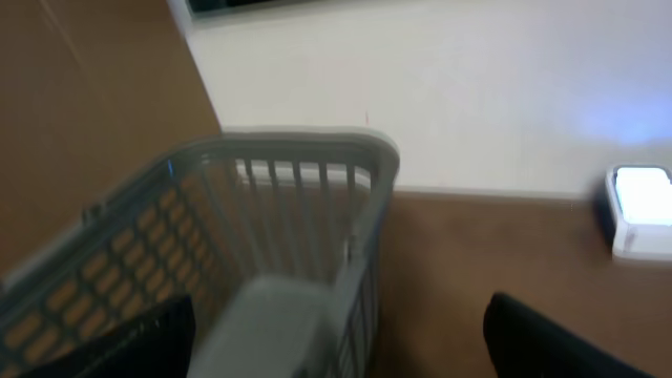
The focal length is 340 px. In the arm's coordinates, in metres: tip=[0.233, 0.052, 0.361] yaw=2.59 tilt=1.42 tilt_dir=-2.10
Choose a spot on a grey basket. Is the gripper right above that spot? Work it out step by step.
Grey basket: pixel (242, 226)
Going straight down, the gripper lands: below the picture
Error right in the picture ≈ -0.166 m
Error up in the picture ≈ 0.303 m
Picture right, in the arm's axes = (cos(yaw), sin(yaw)) = (cos(2.59), sin(2.59)) = (-0.852, 0.524)
Picture up, in the arm's axes = (-sin(yaw), cos(yaw)) = (-0.524, -0.852)
Move = error right * picture right + error up * picture up = -0.166 * (-0.852, 0.524) + 0.303 * (-0.524, -0.852) = (-0.017, -0.345) m
New position = tip + move = (0.233, 0.052) + (-0.017, -0.345) = (0.216, -0.293) m
Distance to move = sqrt((-0.017)^2 + (-0.345)^2) = 0.345 m
Lined up (within 0.02 m)? 0.345 >= 0.02, so no
